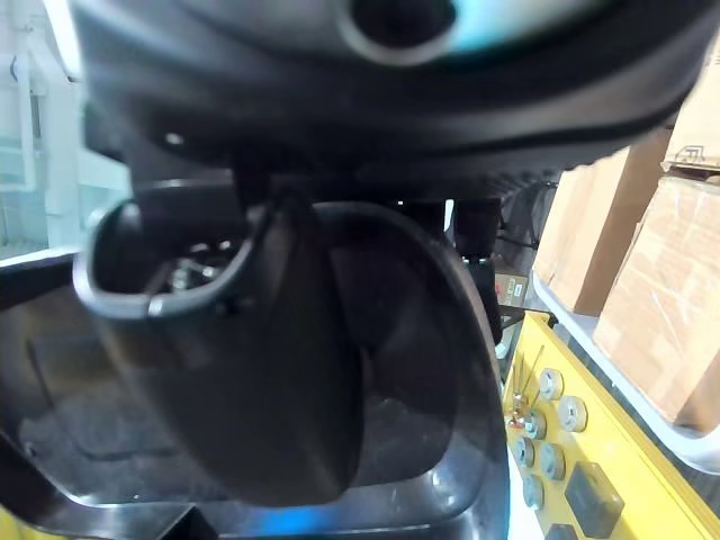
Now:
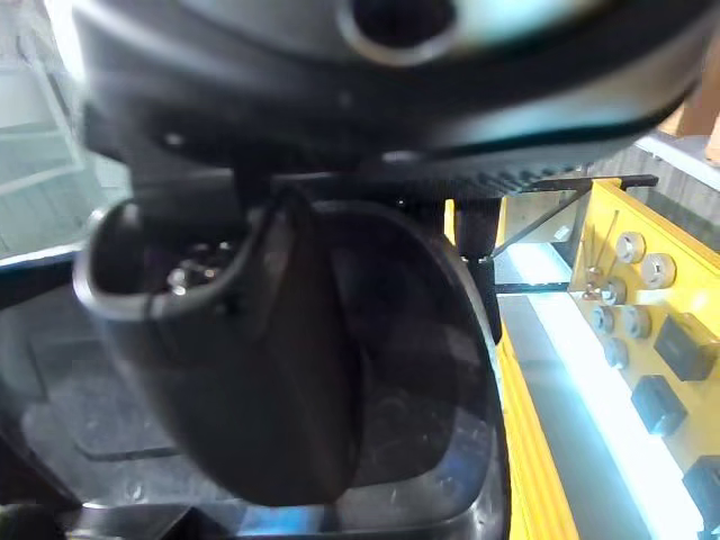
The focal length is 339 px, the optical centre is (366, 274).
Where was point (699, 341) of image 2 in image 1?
[602, 496]
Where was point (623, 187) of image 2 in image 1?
[550, 323]
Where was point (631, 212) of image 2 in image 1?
[554, 350]
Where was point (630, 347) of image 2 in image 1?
[546, 488]
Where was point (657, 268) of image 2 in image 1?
[571, 411]
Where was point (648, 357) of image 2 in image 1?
[559, 503]
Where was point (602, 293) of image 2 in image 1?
[525, 423]
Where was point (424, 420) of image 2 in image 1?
moved
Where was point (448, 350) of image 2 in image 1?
moved
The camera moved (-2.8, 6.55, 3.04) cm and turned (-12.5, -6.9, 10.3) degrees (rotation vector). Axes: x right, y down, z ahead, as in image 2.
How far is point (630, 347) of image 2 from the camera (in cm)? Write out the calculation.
Same point in image 1: (546, 488)
Lens distortion: small
Without the rotation = (546, 488) rotated by (12.5, 6.9, -10.3) degrees = (610, 371)
Parallax in y = 371 - 347 = 24 px
Pixels from centre = 371 - 274 = 97 px
Depth = (focal length * move down - pixels from centre * move ahead) / parallax = (339 * 6.55 - 97 * 3.04) / 24 = (2220.45 - 294.88) / 24 = 1925.57 / 24 = 80.2 cm
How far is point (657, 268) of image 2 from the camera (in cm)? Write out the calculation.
Same point in image 1: (571, 411)
Lens distortion: small
Without the rotation = (571, 411) rotated by (12.5, 6.9, -10.3) degrees = (634, 296)
Parallax in y = 296 - 268 = 28 px
Pixels from centre = 296 - 274 = 22 px
Depth = (focal length * move down - pixels from centre * move ahead) / parallax = (339 * 6.55 - 22 * 3.04) / 28 = (2220.45 - 66.88) / 28 = 2153.57 / 28 = 76.9 cm
